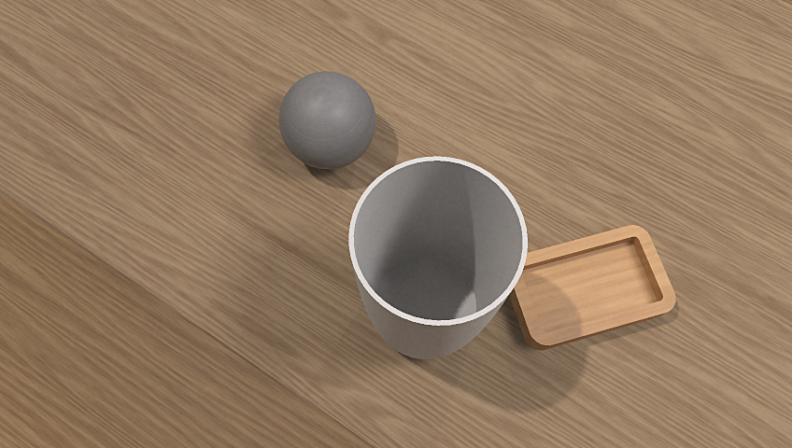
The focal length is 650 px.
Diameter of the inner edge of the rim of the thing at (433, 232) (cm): 8.6
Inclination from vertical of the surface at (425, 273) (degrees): 90
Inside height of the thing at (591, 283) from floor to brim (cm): 1.2
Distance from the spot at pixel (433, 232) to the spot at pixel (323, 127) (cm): 10.5
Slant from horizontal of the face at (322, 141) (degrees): 52
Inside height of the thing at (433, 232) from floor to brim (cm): 15.0
